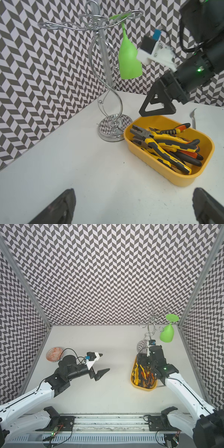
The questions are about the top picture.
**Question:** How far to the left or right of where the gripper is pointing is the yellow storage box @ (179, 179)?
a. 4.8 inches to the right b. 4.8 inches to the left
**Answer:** a. 4.8 inches to the right

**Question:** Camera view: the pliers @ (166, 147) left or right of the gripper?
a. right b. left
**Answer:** a. right

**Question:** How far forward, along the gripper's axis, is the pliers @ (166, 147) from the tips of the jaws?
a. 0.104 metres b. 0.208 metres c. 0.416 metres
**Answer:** b. 0.208 metres

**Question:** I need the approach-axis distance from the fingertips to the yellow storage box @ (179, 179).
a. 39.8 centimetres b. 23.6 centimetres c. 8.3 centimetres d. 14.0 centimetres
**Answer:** d. 14.0 centimetres

